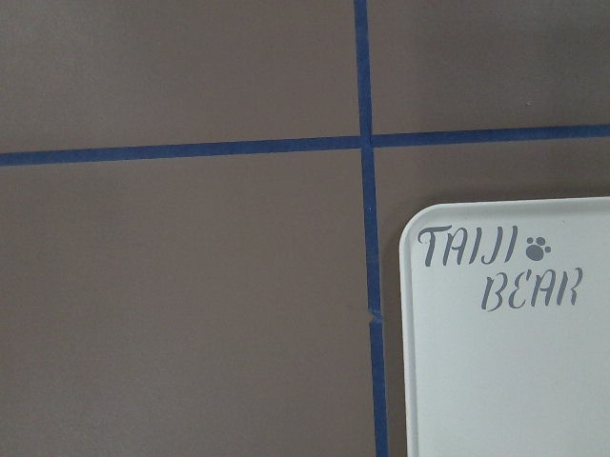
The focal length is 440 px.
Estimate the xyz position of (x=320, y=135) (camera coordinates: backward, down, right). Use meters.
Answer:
(-0.343, -0.074, 0.012)

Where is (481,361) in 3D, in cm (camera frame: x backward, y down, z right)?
(-34.8, 10.3, 13.9)

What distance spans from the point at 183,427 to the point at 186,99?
256 mm

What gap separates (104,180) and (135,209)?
33mm

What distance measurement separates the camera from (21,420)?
0.347 m

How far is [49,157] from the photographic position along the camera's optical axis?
341mm

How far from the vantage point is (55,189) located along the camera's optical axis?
13.45 inches

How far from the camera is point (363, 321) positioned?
348mm

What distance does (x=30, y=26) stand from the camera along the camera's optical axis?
0.337m

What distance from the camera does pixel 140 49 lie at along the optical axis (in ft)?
1.113

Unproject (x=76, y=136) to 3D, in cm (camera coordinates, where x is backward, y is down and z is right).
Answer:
(-34.1, -7.3, -17.6)

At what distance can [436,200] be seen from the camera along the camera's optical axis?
34.6cm

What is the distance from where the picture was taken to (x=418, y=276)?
0.345 meters

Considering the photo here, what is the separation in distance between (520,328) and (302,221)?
0.191m

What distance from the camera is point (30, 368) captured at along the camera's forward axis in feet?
1.135

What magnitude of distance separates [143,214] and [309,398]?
0.194 meters

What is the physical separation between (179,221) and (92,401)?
158 millimetres

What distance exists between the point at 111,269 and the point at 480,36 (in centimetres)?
33.9
